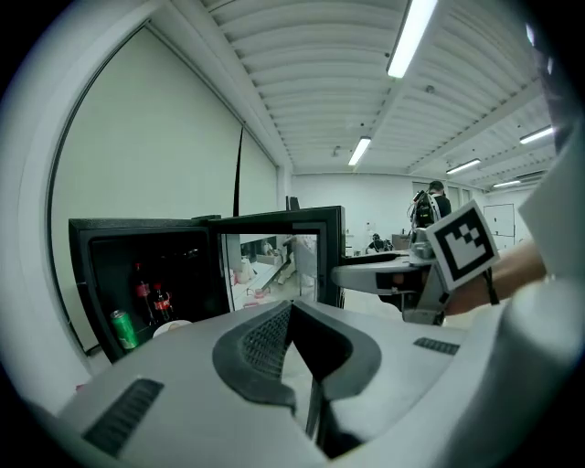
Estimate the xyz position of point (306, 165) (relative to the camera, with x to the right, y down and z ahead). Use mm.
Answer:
(471, -2150, 4122)

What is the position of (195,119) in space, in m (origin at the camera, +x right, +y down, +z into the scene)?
(-0.899, -1.065, 0.905)

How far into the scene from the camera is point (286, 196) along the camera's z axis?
3646mm

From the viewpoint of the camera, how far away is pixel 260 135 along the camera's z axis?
2.137 meters

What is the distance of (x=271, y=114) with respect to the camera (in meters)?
1.957

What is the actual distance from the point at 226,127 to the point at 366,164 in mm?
3989

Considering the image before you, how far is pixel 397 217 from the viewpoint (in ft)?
12.454

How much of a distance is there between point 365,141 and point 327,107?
905 mm

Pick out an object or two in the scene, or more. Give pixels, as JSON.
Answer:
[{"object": "ribbed ceiling", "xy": [311, 90]}]

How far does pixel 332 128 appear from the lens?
232.1 centimetres

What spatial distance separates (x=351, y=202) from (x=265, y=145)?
2.968 meters

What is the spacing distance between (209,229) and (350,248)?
423.0cm

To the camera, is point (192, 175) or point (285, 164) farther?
point (285, 164)

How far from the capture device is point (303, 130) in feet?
7.983

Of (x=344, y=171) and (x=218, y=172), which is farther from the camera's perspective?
(x=344, y=171)

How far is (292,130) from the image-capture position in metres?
2.428

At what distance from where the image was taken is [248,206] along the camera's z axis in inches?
82.47
